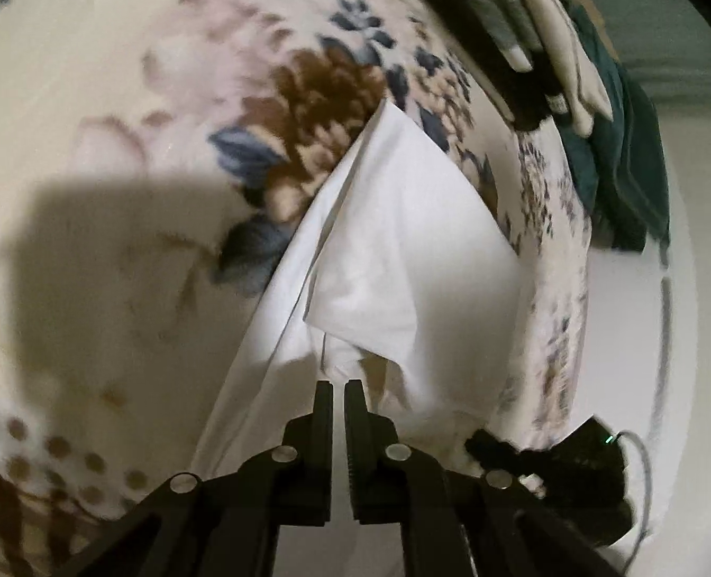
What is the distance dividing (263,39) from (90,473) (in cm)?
23.7

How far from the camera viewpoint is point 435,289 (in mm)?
207

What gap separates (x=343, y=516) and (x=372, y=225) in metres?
0.185

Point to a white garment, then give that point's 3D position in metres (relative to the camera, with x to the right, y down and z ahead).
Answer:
[411,241], at (0.034, -0.028, 0.191)

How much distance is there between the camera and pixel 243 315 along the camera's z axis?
14.1 centimetres

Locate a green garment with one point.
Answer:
(621, 157)

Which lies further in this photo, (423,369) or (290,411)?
(423,369)

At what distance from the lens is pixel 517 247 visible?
388 mm

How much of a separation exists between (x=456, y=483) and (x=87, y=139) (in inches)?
6.76

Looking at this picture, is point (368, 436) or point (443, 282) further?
point (443, 282)

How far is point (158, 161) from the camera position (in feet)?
0.356

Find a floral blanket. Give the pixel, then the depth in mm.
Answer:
[119, 104], 92 mm

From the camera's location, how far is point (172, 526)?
43 mm

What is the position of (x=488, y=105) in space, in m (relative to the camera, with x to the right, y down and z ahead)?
(0.182, -0.247, 0.358)

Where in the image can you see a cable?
(648, 474)

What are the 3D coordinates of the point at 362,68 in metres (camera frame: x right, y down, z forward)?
(0.008, -0.163, 0.199)

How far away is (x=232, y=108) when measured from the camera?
0.132 meters

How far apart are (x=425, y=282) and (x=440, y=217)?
0.047m

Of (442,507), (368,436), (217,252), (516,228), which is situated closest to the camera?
(442,507)

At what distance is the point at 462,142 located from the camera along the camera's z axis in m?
0.295

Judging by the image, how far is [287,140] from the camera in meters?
0.157
